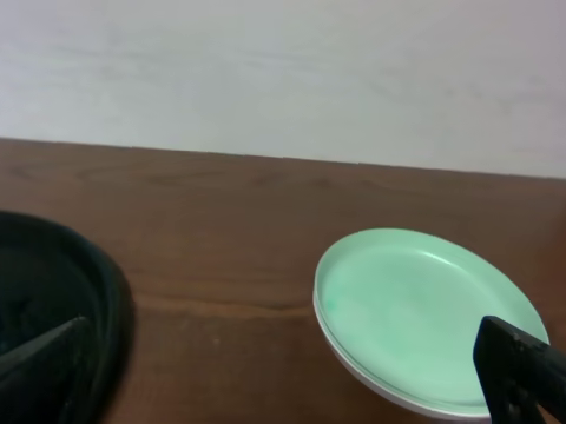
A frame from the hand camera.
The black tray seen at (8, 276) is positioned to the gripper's left.
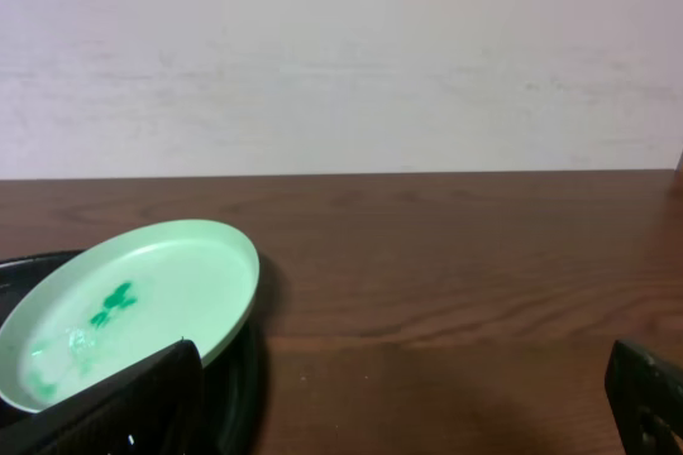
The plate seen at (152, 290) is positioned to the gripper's left.
